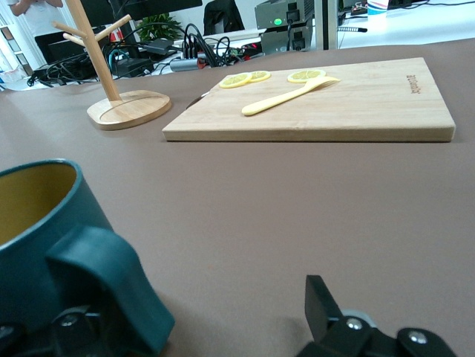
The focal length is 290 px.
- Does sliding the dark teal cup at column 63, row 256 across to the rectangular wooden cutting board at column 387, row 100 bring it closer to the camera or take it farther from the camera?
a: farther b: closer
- a
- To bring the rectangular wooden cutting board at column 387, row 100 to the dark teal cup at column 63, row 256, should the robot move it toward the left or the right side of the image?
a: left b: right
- a
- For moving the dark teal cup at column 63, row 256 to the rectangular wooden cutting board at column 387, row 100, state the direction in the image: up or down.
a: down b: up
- b
